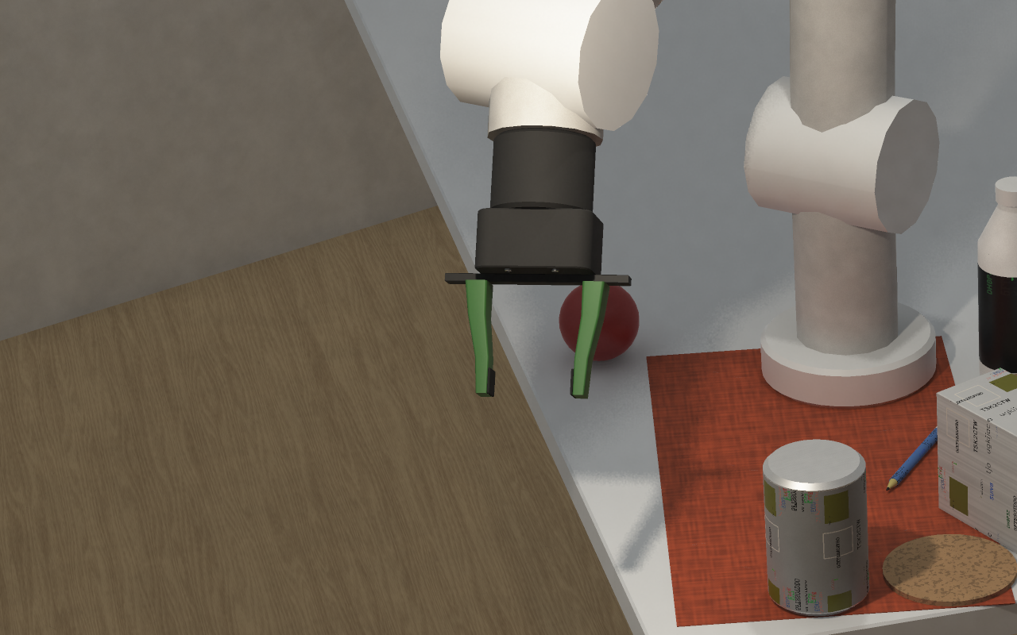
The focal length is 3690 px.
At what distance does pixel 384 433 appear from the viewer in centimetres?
494.6

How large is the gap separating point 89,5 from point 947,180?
6.903ft

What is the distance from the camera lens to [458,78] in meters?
2.636

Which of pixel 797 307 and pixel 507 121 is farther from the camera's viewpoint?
pixel 797 307

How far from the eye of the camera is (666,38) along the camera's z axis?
3693 millimetres

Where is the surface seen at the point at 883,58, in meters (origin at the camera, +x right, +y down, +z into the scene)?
(0.291, -0.202, 2.867)

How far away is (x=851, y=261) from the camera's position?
292.5 centimetres

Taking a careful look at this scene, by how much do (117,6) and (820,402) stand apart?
2.433m

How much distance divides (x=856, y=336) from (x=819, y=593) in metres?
0.355

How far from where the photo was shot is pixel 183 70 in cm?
528.6

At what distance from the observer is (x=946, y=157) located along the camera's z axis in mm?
3383

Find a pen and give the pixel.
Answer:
[913, 459]

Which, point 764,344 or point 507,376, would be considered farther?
point 507,376

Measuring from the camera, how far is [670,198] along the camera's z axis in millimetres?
3344

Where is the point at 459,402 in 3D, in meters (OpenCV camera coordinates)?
(-0.066, 0.115, 5.014)

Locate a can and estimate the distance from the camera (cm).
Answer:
(816, 527), 263.2 cm

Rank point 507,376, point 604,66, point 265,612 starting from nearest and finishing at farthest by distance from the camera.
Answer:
point 604,66 < point 265,612 < point 507,376

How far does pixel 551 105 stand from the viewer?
2592 mm

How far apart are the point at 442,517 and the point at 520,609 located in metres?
0.264
